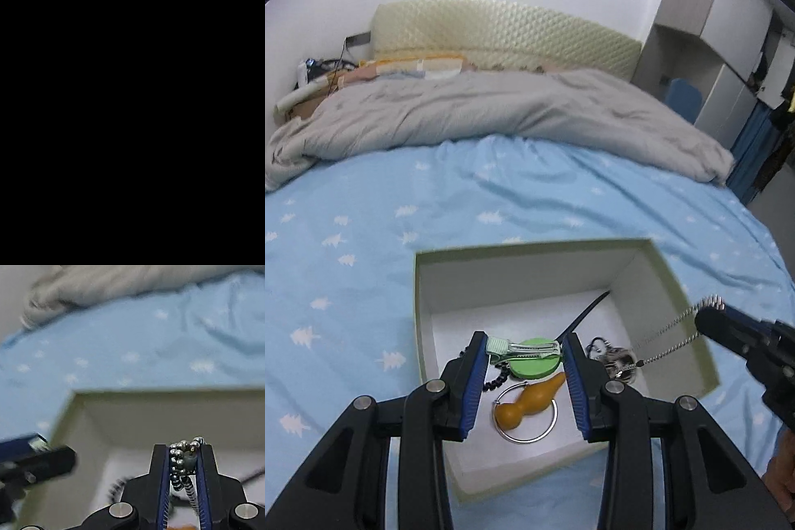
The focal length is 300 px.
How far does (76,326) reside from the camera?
67.3 centimetres

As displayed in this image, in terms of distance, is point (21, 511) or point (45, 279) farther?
point (45, 279)

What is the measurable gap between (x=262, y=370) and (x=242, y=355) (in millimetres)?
46

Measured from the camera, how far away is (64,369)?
1.854 feet

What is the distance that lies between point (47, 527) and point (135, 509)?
0.217m

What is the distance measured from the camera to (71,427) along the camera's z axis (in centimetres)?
30.7

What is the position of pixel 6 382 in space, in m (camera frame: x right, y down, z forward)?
(-0.284, -0.030, 0.619)

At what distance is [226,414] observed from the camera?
0.881 ft

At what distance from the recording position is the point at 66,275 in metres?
0.730

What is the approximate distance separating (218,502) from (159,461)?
3.1 centimetres

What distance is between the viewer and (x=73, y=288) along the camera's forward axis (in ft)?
2.268

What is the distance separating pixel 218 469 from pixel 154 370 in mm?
202

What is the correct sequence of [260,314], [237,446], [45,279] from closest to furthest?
[237,446] < [260,314] < [45,279]

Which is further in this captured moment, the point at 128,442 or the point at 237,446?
the point at 128,442

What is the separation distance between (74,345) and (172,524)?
1.435ft

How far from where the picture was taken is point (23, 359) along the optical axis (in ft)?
2.167

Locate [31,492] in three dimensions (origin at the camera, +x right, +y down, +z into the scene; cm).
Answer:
(-9.4, 8.6, 24.7)

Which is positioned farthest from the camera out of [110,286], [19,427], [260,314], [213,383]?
[110,286]

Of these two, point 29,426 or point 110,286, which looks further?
point 110,286

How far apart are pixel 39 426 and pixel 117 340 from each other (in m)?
0.219

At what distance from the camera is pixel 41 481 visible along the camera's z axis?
16.1 centimetres

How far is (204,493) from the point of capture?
0.293 ft

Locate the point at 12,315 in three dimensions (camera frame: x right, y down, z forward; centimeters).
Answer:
(-57.8, -37.3, 128.1)
